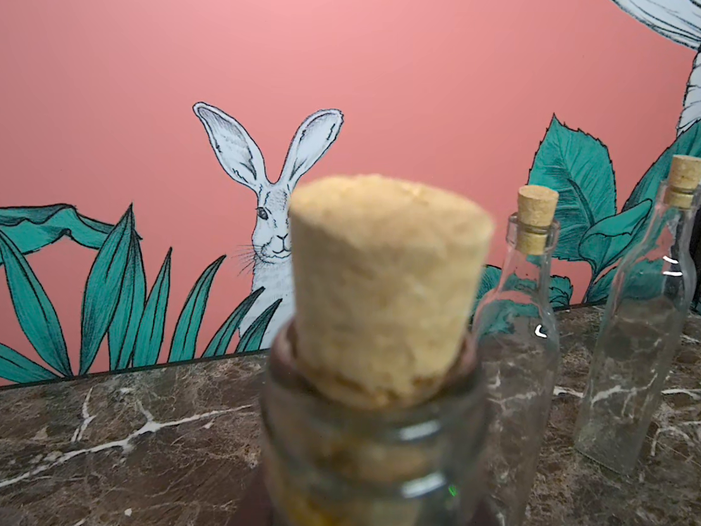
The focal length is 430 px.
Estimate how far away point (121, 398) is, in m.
0.465
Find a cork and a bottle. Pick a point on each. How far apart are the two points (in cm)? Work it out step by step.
Cork: at (534, 196), depth: about 24.8 cm
Bottle: at (653, 279), depth: about 33.9 cm
Offset across the image: about 14.3 cm
Depth offset = 33.9 - 24.8 = 9.1 cm
Straight-line distance = sqrt(offset across the image^2 + depth offset^2) = sqrt(14.3^2 + 9.1^2) = 16.9 cm
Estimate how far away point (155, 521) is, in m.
0.351
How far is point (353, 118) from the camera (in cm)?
50.8
